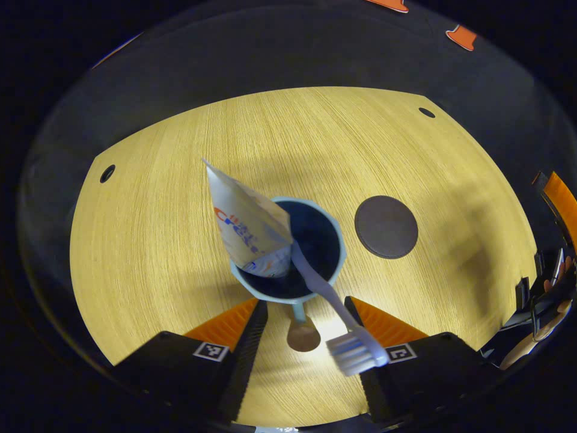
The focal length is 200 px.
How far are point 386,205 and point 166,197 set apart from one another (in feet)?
1.13

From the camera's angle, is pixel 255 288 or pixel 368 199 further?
pixel 368 199

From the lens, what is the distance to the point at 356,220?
0.796ft

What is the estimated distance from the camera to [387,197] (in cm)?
25.6

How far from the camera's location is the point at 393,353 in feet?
0.18

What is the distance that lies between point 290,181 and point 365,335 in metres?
0.24

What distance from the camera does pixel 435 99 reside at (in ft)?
1.35

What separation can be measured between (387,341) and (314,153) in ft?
0.98

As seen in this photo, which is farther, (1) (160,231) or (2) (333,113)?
(2) (333,113)

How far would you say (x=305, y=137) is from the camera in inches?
12.47

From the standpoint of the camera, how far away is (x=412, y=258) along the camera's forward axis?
0.22 meters

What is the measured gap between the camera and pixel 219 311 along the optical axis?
19.7 cm

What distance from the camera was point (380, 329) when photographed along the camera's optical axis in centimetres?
8.5

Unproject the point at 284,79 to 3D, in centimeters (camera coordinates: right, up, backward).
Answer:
(-1.8, 37.6, -35.4)

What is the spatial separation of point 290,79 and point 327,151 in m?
0.27

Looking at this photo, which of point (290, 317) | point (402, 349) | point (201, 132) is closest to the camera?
point (402, 349)

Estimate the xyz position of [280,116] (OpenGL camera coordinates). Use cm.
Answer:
(-1.9, 23.3, -34.8)

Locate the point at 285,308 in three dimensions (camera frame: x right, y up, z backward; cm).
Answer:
(-0.6, -11.9, -19.9)

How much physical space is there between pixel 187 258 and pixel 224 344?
0.18 m

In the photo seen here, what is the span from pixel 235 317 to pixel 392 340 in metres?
0.10

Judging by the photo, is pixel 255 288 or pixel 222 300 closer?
pixel 255 288

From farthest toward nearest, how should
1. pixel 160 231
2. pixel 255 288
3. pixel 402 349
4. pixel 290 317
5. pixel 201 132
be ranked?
pixel 201 132 → pixel 160 231 → pixel 290 317 → pixel 255 288 → pixel 402 349

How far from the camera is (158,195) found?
27.6 centimetres
